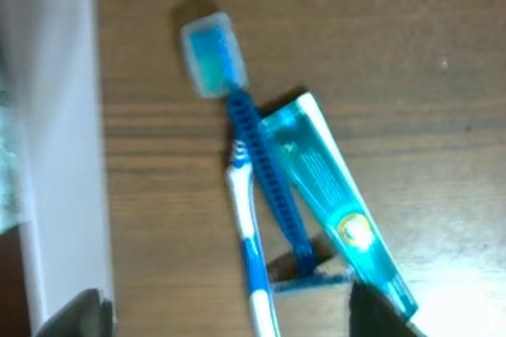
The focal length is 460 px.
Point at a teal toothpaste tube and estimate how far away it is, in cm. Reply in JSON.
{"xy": [295, 126], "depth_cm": 22.8}
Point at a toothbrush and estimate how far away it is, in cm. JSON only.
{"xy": [238, 170], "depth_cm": 23.7}
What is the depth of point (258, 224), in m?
0.247
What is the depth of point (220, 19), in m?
0.224
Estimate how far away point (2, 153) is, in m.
0.212
